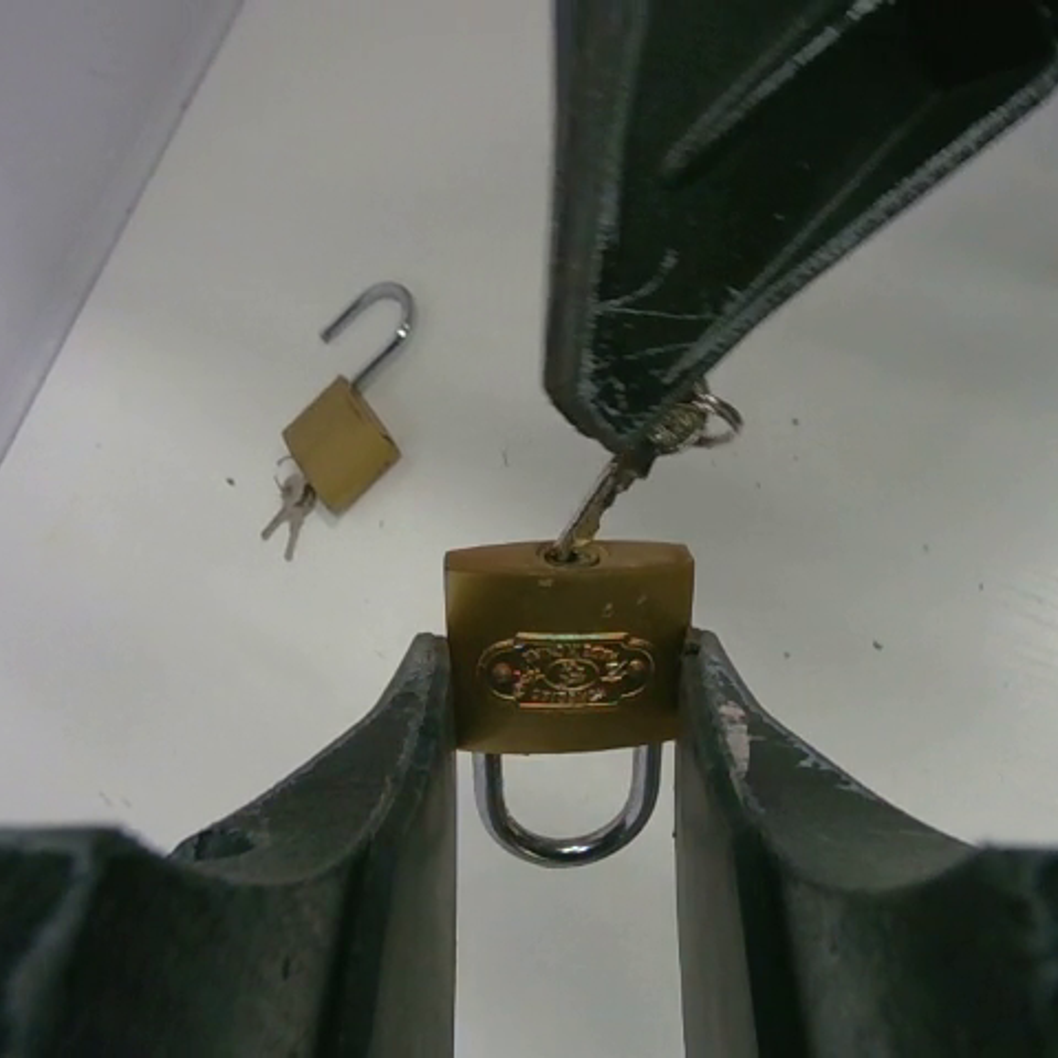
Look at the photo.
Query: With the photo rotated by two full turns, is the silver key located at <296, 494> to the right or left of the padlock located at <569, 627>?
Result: Left
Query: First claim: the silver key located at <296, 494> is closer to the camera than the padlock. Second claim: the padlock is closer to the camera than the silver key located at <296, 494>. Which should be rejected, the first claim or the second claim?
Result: The first claim
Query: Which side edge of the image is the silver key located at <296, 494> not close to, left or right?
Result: Right
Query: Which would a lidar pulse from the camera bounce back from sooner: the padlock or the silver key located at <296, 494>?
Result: The padlock
